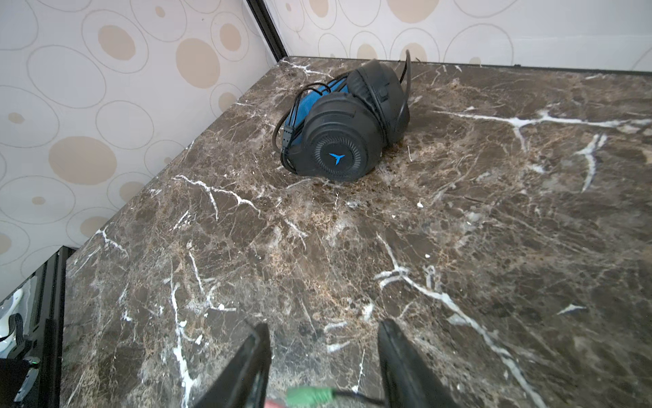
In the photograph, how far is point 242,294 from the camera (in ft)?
0.926

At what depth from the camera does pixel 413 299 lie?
0.211m

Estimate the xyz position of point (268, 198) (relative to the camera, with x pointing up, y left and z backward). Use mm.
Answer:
(4, 90, -360)

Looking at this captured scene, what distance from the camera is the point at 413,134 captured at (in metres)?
0.319

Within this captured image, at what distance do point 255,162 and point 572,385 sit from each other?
17.39 inches

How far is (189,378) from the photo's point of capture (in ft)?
0.820

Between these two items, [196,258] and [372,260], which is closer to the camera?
[372,260]

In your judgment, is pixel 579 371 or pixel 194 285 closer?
pixel 579 371

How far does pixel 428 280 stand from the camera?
21.4cm

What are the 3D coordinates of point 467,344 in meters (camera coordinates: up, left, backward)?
(-0.106, -0.112, -0.179)

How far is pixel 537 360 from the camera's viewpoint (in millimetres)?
161

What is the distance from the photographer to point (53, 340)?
1.198 feet

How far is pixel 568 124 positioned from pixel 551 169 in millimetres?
62

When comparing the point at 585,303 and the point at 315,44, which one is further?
the point at 315,44

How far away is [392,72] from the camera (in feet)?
0.853

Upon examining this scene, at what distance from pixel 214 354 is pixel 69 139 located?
556mm

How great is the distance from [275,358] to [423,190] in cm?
23.0

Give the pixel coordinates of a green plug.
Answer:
(310, 396)
